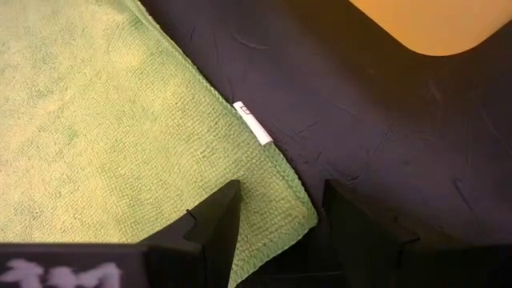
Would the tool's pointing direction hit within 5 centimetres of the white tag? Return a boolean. true
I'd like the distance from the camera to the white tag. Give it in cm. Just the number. 12.4
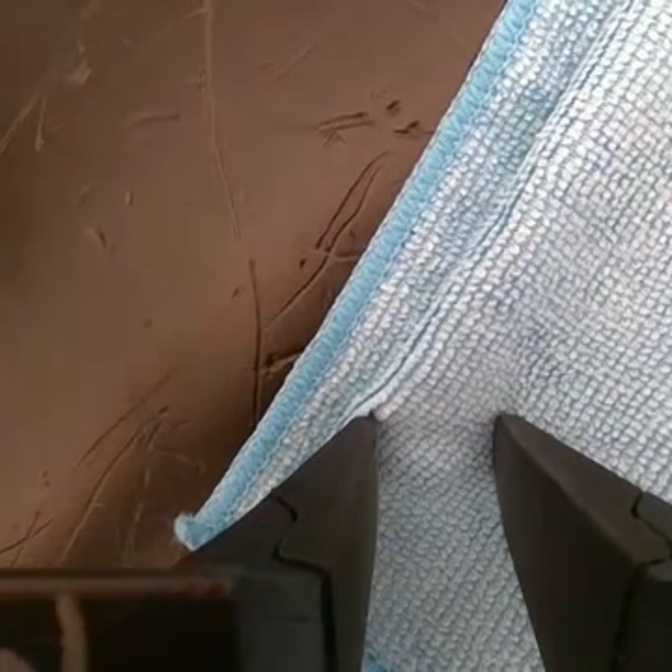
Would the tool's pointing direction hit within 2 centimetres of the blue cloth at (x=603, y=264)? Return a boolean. false
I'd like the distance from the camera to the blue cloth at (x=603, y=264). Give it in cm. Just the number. 11.2
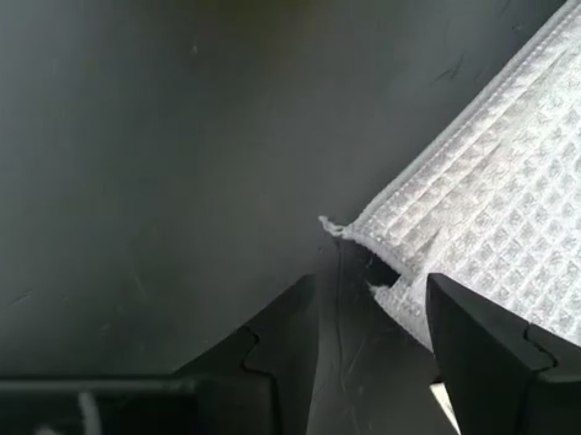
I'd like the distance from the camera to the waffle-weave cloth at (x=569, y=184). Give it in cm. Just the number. 13.5
